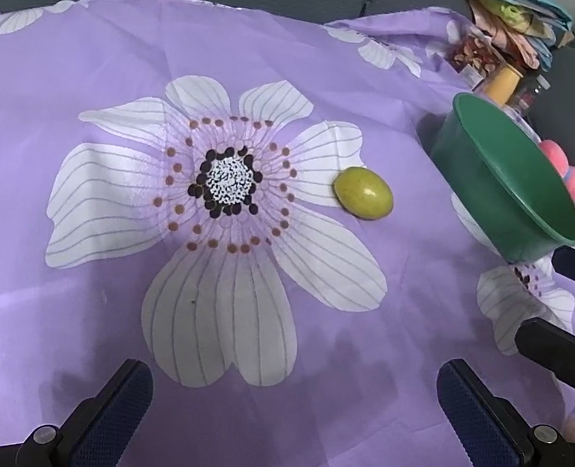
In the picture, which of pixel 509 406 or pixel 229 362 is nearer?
pixel 509 406

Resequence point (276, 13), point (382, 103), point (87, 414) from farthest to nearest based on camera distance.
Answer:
point (276, 13), point (382, 103), point (87, 414)

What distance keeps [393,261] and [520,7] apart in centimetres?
74.0

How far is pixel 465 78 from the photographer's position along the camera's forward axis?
60.5 centimetres

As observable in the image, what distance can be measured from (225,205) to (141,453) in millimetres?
152

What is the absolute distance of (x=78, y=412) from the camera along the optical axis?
0.230 feet

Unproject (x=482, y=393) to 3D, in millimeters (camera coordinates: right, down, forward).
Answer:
(56, 44, 78)

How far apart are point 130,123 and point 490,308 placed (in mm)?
285

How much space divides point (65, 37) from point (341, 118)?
30.3 cm

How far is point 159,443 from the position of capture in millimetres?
113

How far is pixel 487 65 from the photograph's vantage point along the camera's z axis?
563 millimetres

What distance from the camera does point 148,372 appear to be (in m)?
0.10

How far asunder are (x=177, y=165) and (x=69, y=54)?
0.20 m

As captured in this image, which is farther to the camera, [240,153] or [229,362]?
[240,153]

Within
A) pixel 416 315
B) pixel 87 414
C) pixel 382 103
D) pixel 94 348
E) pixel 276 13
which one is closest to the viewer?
pixel 87 414

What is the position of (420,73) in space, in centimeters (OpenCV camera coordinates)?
(21.6, -26.9, 49.7)

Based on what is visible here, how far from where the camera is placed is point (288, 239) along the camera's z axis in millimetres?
225

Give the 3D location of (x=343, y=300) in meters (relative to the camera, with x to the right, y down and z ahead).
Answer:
(0.035, 0.042, 0.211)

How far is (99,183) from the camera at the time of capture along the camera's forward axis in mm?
167

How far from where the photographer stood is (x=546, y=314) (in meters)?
0.23

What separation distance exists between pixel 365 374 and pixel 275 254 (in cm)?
9.2

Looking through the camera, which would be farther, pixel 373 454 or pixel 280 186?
pixel 280 186

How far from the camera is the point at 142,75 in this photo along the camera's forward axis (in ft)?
0.82
